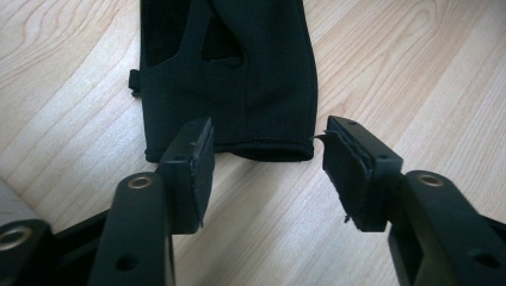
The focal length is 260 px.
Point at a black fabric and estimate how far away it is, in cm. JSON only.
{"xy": [236, 78], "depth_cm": 13.7}
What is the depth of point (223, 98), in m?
0.128
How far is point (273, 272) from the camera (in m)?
0.123
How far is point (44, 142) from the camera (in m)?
0.124
